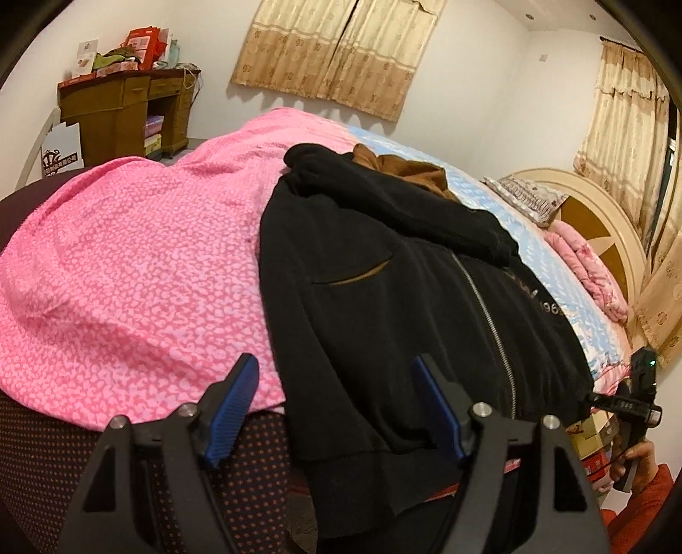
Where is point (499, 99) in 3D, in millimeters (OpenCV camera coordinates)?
(1635, -1869, 1625)

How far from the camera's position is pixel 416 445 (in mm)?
123

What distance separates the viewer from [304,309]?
16.5 cm

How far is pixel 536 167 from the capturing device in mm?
1420

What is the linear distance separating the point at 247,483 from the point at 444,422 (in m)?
0.08

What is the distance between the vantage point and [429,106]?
1.76 metres

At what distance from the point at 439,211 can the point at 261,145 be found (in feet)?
1.08

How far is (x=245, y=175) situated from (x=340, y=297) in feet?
0.75

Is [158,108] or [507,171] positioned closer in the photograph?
[158,108]

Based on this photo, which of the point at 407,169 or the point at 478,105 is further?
the point at 478,105

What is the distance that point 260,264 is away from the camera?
18.1 cm

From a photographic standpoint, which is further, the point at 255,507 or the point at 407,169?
the point at 407,169

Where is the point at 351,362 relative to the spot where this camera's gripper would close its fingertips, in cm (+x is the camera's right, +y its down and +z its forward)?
(1.1, 0.7, 1.8)

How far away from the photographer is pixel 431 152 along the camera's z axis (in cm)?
206.7

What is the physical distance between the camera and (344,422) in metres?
0.12

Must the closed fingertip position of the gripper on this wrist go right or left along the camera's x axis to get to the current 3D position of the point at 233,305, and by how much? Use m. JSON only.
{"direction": "left", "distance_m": 0.059}

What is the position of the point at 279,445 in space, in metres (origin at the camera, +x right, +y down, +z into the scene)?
(-0.024, 0.071, 0.103)

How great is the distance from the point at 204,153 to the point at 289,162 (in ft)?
0.46

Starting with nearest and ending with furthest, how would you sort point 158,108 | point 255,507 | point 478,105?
point 255,507, point 158,108, point 478,105

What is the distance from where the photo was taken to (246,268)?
0.17m

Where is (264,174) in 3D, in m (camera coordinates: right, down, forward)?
(-0.093, -0.158, 0.320)

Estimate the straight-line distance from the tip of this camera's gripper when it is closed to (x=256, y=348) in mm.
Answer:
41

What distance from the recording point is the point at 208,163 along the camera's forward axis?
277mm

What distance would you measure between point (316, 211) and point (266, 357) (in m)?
0.17

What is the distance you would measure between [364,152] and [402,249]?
0.972ft

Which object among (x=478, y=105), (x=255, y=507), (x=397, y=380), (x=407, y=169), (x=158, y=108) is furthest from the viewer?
(x=478, y=105)

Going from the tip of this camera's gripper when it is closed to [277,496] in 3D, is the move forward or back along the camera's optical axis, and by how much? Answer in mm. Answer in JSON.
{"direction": "back", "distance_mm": 50}
